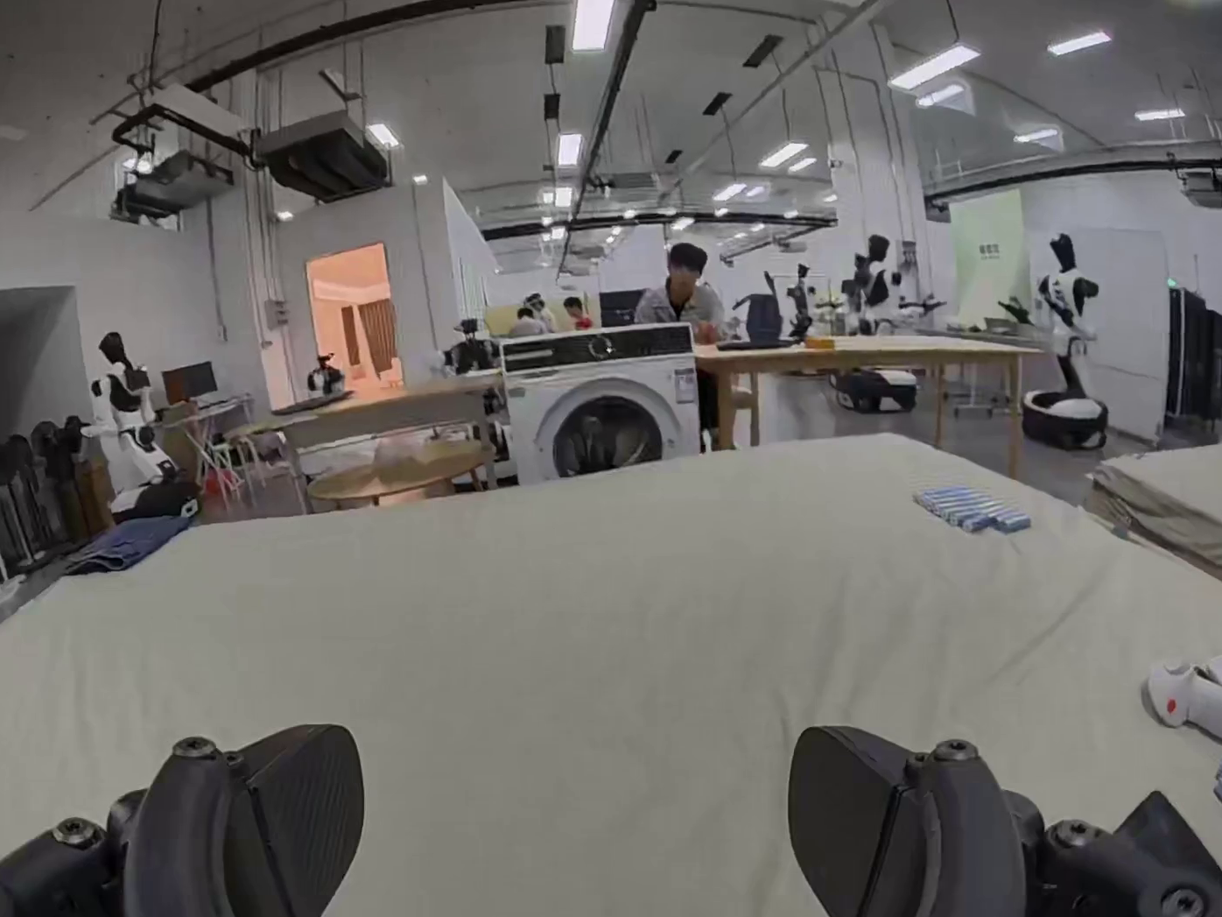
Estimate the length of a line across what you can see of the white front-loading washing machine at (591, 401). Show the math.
Actual size ≈ 57.7 cm
Edges: (508, 412), (696, 388)
Apparent size = √((696 − 508)² + (412 − 388)²) = 190 px
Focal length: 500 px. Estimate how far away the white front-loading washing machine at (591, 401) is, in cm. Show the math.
Depth = focal length × actual size / apparent size = 500 × 57.7 / 190 = 151.8 cm
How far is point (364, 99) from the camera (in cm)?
538.3
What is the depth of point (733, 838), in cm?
26.0
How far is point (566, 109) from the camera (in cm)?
678.1
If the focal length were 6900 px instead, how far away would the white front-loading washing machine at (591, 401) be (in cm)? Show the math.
Depth = focal length × actual size / apparent size = 6900 × 57.7 / 190 = 2095.4 cm
